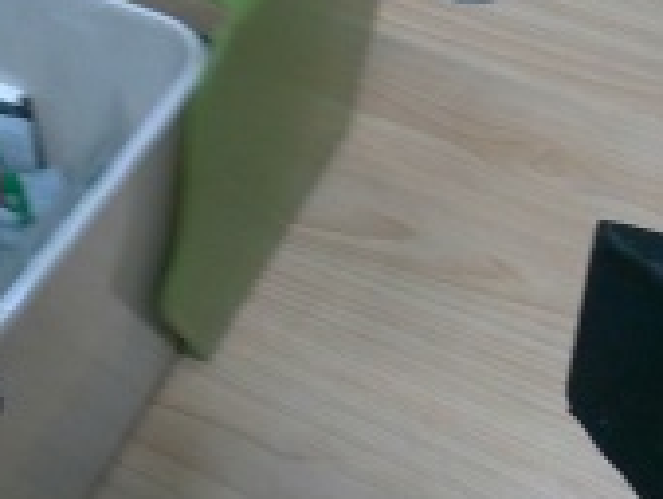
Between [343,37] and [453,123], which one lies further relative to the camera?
[453,123]

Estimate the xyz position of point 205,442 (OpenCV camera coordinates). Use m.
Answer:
(-0.036, 0.055, 0.241)

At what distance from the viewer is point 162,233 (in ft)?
0.603

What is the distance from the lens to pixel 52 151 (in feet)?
0.664

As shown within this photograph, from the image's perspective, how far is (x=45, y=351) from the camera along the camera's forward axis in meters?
0.147

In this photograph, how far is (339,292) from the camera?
0.282 metres

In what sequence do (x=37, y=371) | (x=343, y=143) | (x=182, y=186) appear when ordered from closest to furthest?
(x=37, y=371) → (x=182, y=186) → (x=343, y=143)

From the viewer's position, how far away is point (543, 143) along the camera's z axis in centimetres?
34.2

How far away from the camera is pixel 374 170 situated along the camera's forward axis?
319 mm

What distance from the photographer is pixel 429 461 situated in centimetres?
25.1

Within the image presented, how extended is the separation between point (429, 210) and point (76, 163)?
0.479 ft

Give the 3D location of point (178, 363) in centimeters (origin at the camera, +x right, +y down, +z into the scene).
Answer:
(-4.7, 3.5, 25.5)

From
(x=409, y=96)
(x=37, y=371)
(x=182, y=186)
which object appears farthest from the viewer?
(x=409, y=96)

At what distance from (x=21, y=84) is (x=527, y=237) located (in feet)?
0.607

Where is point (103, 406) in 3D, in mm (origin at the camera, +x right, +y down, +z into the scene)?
(-55, 38, 201)

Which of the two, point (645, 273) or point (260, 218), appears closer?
point (645, 273)

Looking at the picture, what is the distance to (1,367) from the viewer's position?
13.3cm

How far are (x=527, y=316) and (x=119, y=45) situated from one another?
0.167m

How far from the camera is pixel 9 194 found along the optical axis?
193 millimetres

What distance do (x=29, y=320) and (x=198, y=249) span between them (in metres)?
0.064

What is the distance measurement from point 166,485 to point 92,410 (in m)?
0.048

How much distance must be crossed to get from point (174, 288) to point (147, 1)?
63 mm
